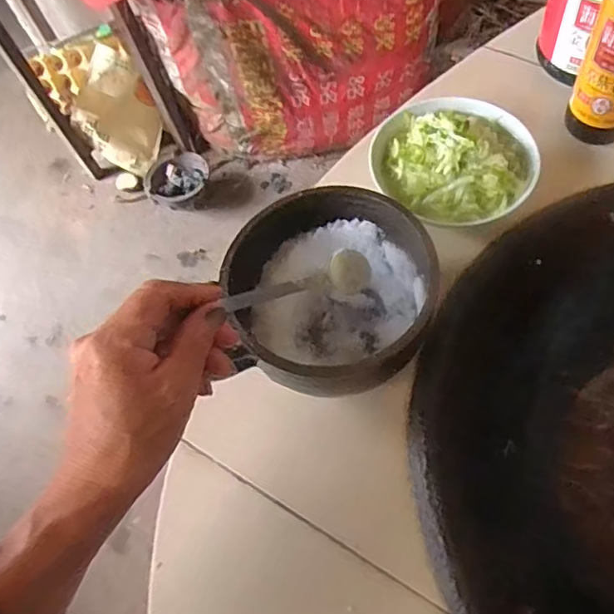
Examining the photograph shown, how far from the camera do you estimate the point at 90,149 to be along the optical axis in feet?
5.240

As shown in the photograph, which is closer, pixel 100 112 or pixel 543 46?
pixel 543 46

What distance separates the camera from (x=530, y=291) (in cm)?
52.5

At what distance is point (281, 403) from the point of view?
1.581ft

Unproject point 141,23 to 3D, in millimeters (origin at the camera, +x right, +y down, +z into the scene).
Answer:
(-364, -633, 1310)

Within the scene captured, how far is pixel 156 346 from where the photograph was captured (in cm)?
32.7

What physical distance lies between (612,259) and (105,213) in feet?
4.515

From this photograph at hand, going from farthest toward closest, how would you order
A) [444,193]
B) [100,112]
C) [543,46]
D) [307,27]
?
[100,112]
[307,27]
[543,46]
[444,193]

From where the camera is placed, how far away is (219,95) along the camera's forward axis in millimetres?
1394

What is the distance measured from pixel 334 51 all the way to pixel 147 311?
1.160 meters

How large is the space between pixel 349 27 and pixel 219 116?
42.4 centimetres

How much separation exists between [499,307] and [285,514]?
25.7 cm

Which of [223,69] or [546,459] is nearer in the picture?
[546,459]

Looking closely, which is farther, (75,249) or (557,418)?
(75,249)

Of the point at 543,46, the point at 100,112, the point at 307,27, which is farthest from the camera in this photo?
the point at 100,112

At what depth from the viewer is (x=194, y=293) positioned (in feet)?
1.118

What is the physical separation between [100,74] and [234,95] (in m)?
0.365

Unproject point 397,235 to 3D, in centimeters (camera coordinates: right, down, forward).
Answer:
(7.5, -6.0, 47.0)

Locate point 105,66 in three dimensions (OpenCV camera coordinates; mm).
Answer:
(-491, -596, 1469)

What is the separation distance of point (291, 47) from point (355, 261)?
1003mm

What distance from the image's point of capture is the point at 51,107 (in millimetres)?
1525

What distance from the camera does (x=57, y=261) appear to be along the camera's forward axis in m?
1.556

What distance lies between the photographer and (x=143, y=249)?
152.7 centimetres
